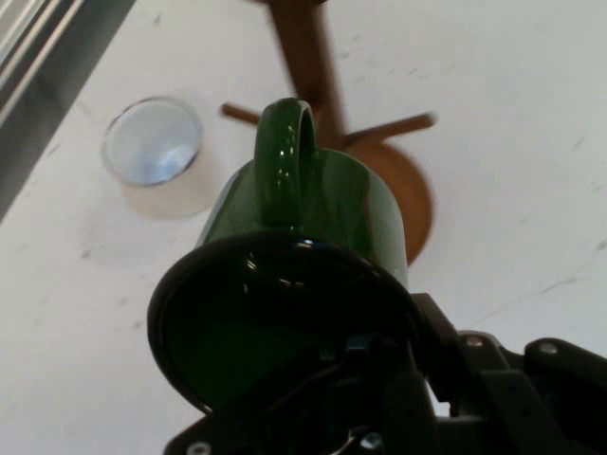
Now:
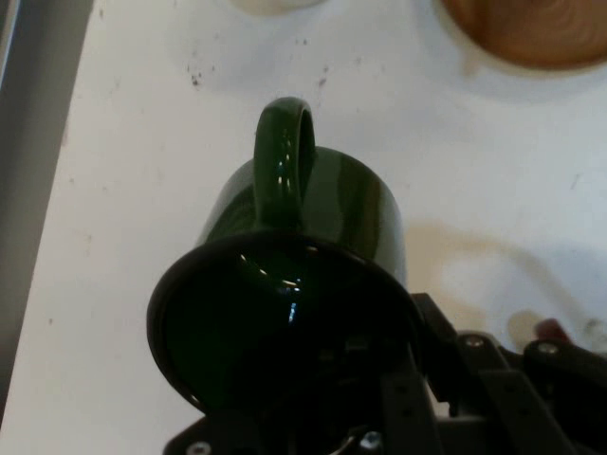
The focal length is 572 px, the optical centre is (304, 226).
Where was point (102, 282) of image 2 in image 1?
out of view
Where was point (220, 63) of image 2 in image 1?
[107, 245]
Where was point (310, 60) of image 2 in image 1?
[174, 254]
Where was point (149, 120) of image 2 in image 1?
[37, 279]
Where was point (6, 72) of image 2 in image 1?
out of view
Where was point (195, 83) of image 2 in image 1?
[83, 257]
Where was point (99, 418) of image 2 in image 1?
out of view
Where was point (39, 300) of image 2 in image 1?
out of view
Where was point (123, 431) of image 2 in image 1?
out of view
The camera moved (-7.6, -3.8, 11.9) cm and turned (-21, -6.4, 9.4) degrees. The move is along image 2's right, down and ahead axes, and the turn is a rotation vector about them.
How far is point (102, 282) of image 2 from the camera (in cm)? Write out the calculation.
Same point in image 1: out of view, so can't triangulate
Depth by eye ≈ 45.1 cm
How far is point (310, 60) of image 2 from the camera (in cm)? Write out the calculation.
Same point in image 1: (174, 254)
Lens distortion: small
With the camera's turn undone = (174, 254) rotated by (21, 6.4, -9.4) degrees = (225, 57)
Disparity in x = 225 - 310 = -85 px
Pixels from centre = 225 - 304 = -79 px
Depth = (focal length * move right - pixels from centre * move ahead) / disparity = (572 * (-7.6) - (-79) * 11.9) / (-85) = (-4347.2 - (-940.1)) / (-85) = -3407.1 / (-85) = 40.1 cm
